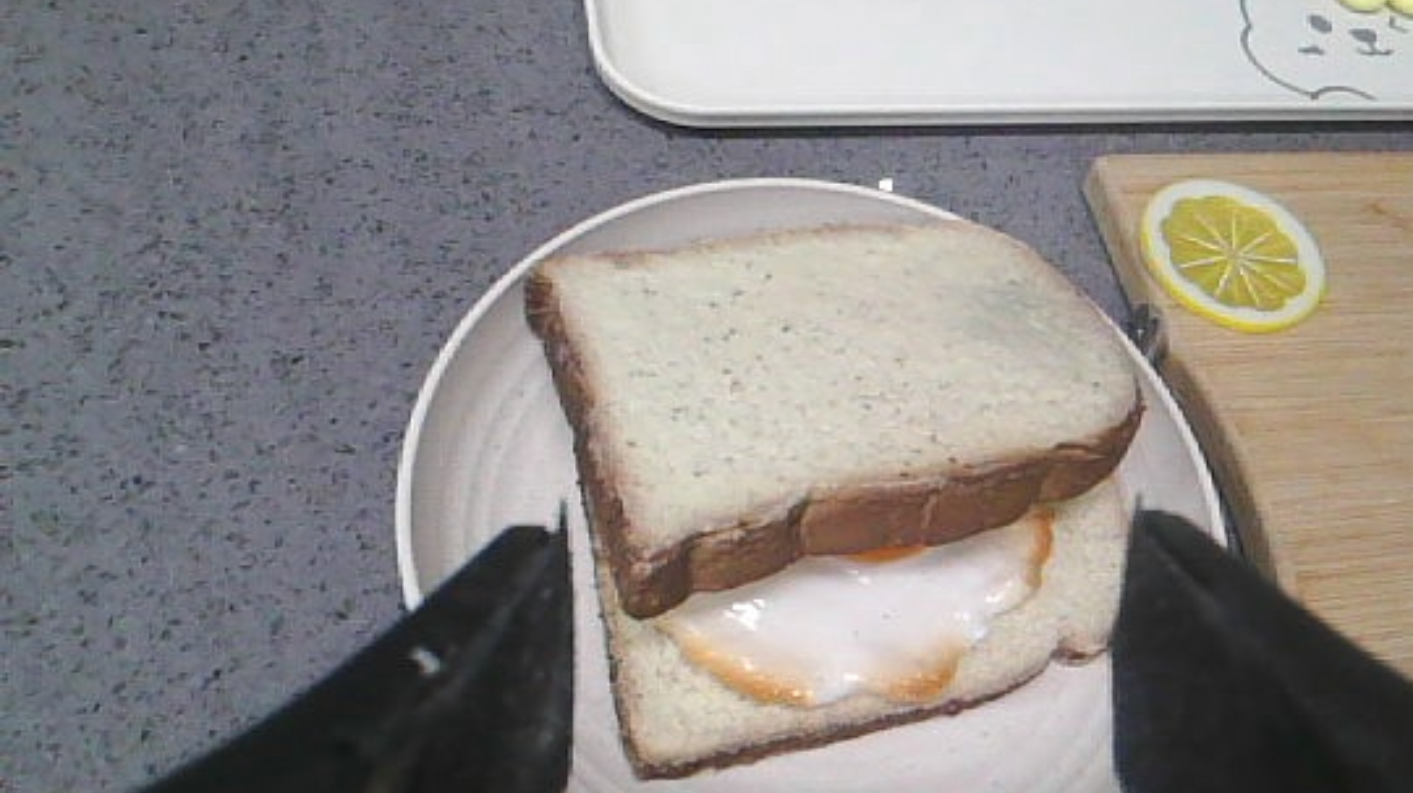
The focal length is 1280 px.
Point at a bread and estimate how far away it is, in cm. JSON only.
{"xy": [804, 391], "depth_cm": 29.9}
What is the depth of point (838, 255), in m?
0.35
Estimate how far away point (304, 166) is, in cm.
37.3
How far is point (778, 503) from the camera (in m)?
0.27
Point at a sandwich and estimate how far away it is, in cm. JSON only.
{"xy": [851, 435], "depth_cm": 28.9}
